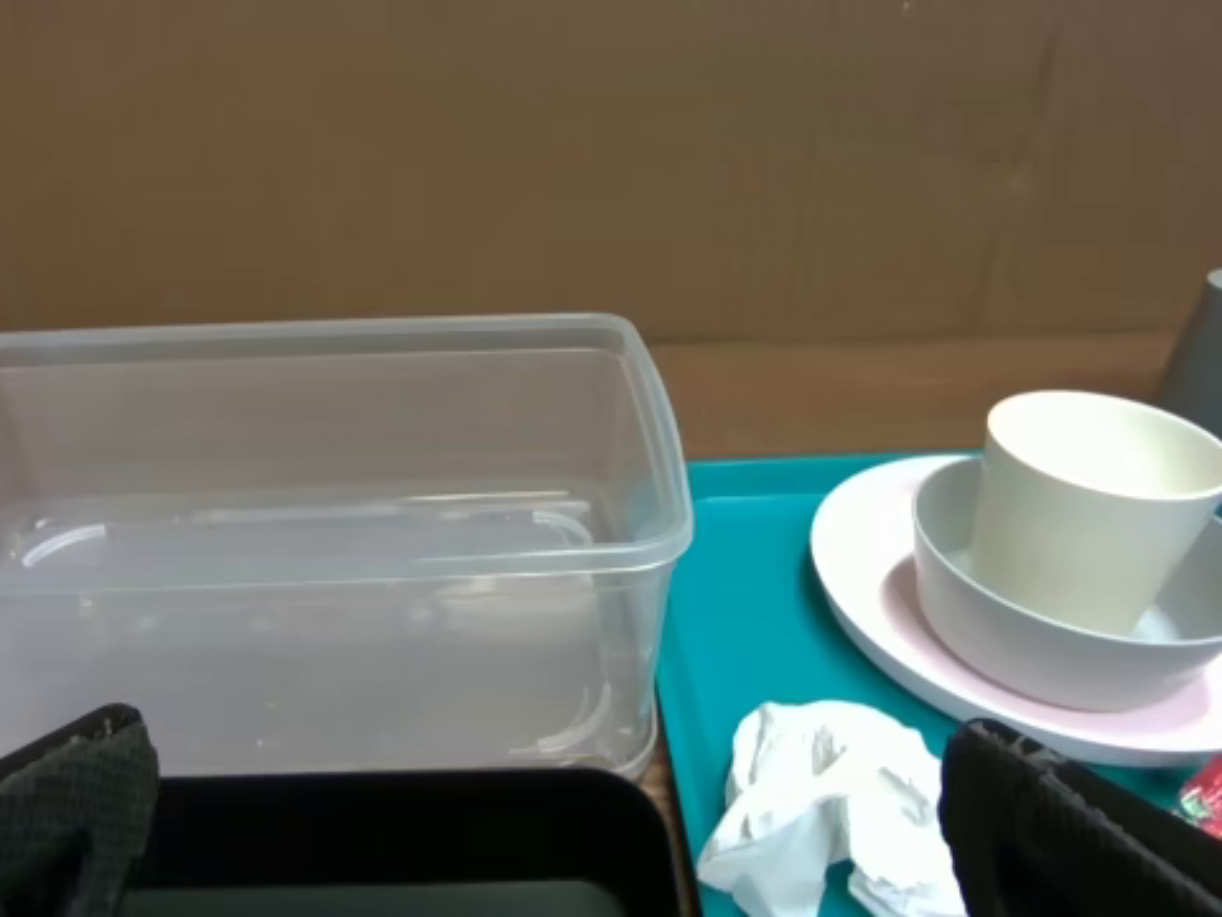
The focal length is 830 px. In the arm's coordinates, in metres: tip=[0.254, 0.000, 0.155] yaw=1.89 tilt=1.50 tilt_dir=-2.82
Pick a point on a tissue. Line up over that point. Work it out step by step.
Tissue: pixel (836, 773)
Going straight down, the gripper lands: below the picture
Offset right in the picture ≈ 0.079 m
Offset up in the picture ≈ 0.090 m
Picture right, in the arm's axes = (cos(yaw), sin(yaw)) = (cos(1.89), sin(1.89)) = (-0.314, 0.949)
Picture up, in the arm's axes = (-sin(yaw), cos(yaw)) = (-0.949, -0.314)
Move = offset right · picture right + offset up · picture up = 0.079 · (-0.314, 0.949) + 0.090 · (-0.949, -0.314) = (-0.110, 0.047) m
Goal = tip + move = (0.254, 0.000) + (-0.110, 0.047) = (0.144, 0.047) m
Length of the move = √((-0.110)² + 0.047²) = 0.120 m
Lined up already (within 0.02 m)? 0.120 ≥ 0.02, so no
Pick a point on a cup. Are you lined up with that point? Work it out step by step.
Cup: pixel (1106, 480)
Going straight down, the gripper lands: below the picture
Offset right in the picture ≈ 0.197 m
Offset up in the picture ≈ 0.185 m
Picture right, in the arm's axes = (cos(yaw), sin(yaw)) = (cos(1.89), sin(1.89)) = (-0.314, 0.949)
Picture up, in the arm's axes = (-sin(yaw), cos(yaw)) = (-0.949, -0.314)
Move = offset right · picture right + offset up · picture up = 0.197 · (-0.314, 0.949) + 0.185 · (-0.949, -0.314) = (-0.237, 0.129) m
Goal = tip + move = (0.254, 0.000) + (-0.237, 0.129) = (0.017, 0.129) m
Length of the move = √((-0.237)² + 0.129²) = 0.270 m
Lined up (within 0.02 m)? 0.270 ≥ 0.02, so no
